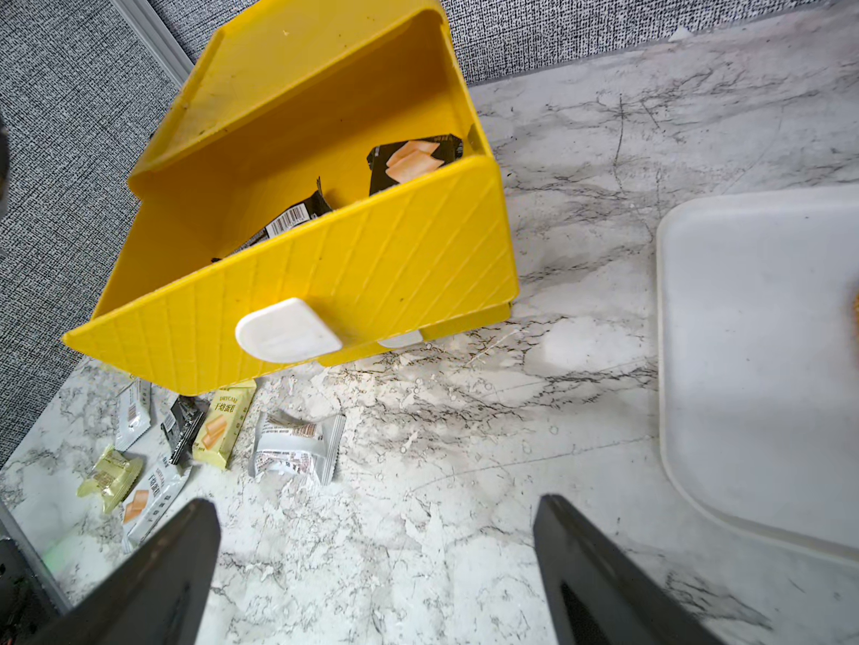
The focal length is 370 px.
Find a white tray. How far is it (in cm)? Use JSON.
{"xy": [786, 430], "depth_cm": 20.7}
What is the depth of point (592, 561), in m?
0.074
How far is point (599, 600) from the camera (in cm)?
7.3
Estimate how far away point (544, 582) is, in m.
0.093
